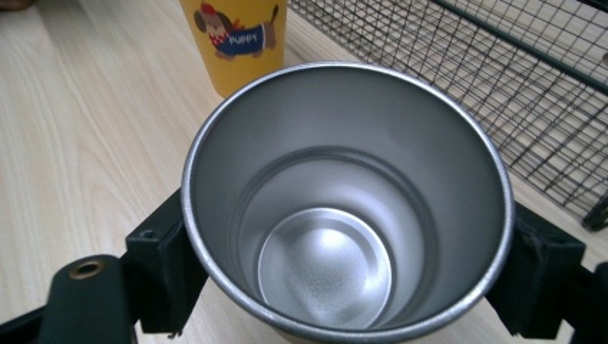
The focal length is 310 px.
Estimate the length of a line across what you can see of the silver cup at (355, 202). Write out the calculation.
Actual span ≈ 7.2 cm
Endpoints: (182, 202), (511, 202)
Span in pixels = 511 − 182 = 329 px
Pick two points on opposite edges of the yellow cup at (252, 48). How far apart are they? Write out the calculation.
Actual span ≈ 5.8 cm
Endpoints: (200, 48), (283, 48)
Span in pixels = 283 − 200 = 83 px
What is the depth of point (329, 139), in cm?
10.7
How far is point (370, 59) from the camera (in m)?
0.290
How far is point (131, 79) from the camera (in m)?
0.267
